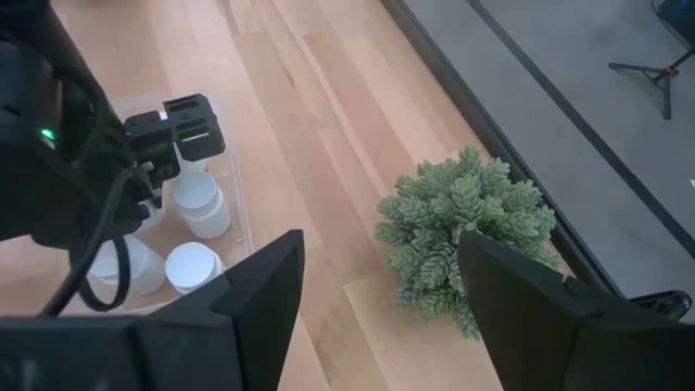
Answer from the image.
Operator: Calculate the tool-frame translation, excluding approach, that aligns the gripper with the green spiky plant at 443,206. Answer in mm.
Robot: 61 mm to the right, 45 mm down
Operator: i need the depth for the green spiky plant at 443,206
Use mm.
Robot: 261 mm
